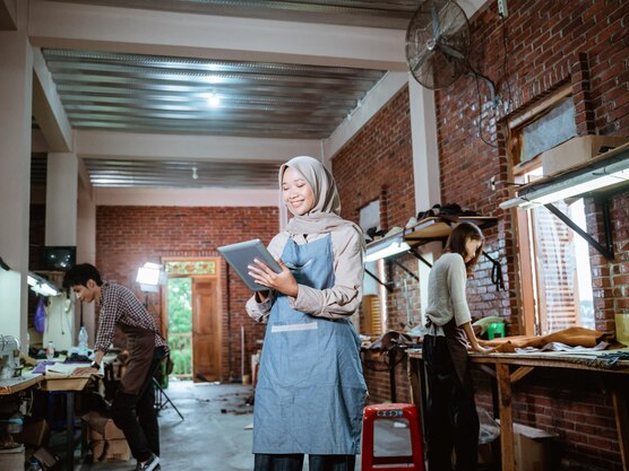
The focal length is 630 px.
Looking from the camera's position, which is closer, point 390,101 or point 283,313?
point 283,313

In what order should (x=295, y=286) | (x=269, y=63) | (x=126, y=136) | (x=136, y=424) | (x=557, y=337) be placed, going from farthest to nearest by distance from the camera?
(x=126, y=136)
(x=269, y=63)
(x=136, y=424)
(x=557, y=337)
(x=295, y=286)

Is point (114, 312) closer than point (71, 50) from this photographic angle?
Yes

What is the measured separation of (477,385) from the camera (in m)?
5.84

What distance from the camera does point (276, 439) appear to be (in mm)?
1824

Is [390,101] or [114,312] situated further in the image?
[390,101]

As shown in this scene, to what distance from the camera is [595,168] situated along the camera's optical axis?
11.5 feet

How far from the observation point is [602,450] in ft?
13.7

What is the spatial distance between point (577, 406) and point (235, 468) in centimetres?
267

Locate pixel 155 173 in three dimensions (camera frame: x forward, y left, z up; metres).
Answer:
(11.93, 3.00, 1.18)

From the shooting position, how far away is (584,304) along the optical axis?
504 cm

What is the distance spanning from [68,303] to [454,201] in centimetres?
584

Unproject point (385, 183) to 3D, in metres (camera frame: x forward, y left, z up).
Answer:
(8.24, -0.93, 0.68)

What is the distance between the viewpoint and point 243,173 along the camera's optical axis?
1218 cm

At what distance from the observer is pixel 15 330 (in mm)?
5391

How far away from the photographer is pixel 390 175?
8.07 metres

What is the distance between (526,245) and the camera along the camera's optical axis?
5269 mm

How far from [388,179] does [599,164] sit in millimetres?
4735

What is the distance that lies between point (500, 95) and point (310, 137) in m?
5.13

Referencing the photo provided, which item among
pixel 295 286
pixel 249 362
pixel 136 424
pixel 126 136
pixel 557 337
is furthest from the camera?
pixel 249 362

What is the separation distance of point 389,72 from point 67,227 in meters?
5.00

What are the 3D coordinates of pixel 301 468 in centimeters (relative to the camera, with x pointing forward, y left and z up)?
(192, 4, -71)

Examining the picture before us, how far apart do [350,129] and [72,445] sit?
19.6ft
